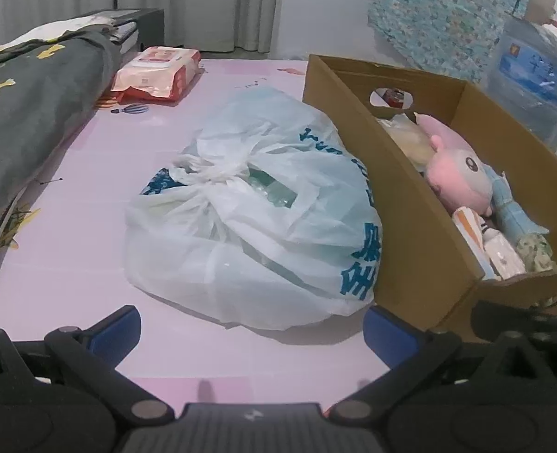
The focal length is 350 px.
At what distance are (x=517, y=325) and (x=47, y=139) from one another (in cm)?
47.1

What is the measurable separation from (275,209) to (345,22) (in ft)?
7.104

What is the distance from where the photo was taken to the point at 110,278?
27.0 cm

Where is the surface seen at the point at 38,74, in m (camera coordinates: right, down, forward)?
(-0.341, -0.222, 0.377)

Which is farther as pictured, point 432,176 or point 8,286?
point 432,176

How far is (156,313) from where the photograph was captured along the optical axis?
256 millimetres

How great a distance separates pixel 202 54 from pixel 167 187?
2.277 metres

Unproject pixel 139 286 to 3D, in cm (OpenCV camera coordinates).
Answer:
(-11.3, 4.8, 26.4)

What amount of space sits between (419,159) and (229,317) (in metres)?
0.324

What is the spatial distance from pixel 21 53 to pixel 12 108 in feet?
1.527

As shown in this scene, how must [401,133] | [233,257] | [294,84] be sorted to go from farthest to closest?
[294,84] → [401,133] → [233,257]

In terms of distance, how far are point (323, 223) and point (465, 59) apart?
4.352ft

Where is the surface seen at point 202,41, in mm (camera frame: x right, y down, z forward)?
(-520, -1312, 2184)

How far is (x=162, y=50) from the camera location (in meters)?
0.567

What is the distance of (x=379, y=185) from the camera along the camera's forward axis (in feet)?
0.920

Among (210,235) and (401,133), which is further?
(401,133)

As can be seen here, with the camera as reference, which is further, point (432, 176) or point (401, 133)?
point (401, 133)

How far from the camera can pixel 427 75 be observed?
46.6 centimetres

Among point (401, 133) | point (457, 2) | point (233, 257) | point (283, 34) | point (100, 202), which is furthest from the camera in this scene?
point (283, 34)

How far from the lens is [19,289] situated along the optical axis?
0.239 metres

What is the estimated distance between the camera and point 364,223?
0.232 metres

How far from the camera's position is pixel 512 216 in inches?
13.84

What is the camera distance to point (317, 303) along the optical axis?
222 mm
